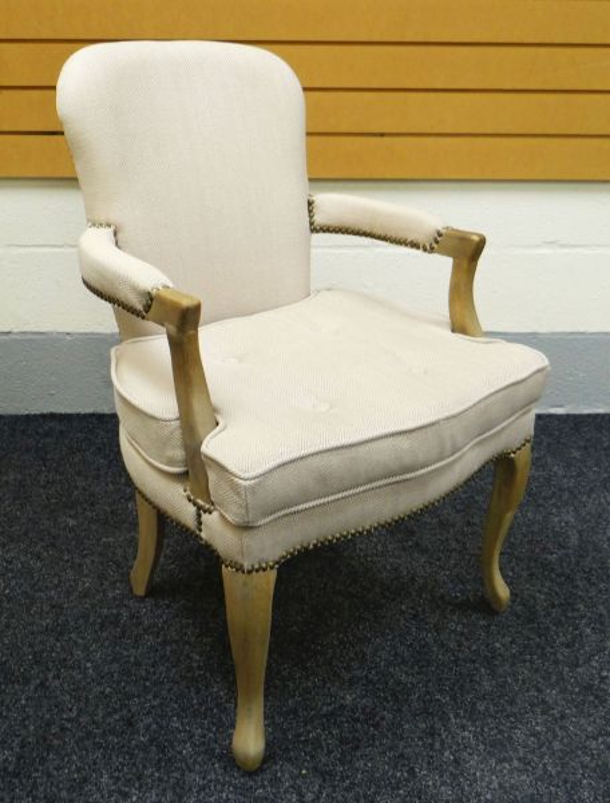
Prompt: Which is physically bigger? the upholstered armchair seen at (272, 347) or the cabriole front leg seen at (249, 657)
A. the cabriole front leg
B. the upholstered armchair
Response: B.

Prompt: Sanity check: how long is the curved wooden arm seen at (186, 376) really?
A. 1.12 metres
B. 0.58 metres
C. 2.17 metres
D. 0.30 metres
Response: D.

Prompt: depth of the upholstered armchair seen at (272, 347)
A. 10.29 metres
B. 1.87 metres
C. 3.30 metres
D. 5.83 metres
Response: B.

Prompt: Not the length, the width: how wide is the curved wooden arm seen at (186, 376)?
A. 0.03 metres
B. 0.01 metres
C. 0.02 metres
D. 0.04 metres
Response: D.

Prompt: Tell me how wide the upholstered armchair seen at (272, 347) is.
A. 0.66 metres
B. 1.46 metres
C. 0.98 metres
D. 0.44 metres
Response: A.

Prompt: Quick check: width of the chair backrest seen at (194, 165)?
A. 0.23 metres
B. 0.43 metres
Response: B.

Prompt: What's the 3D distance the upholstered armchair seen at (272, 347) to the cabriole front leg seen at (249, 657)?
A. 0.37 metres
B. 0.52 metres
Response: B.

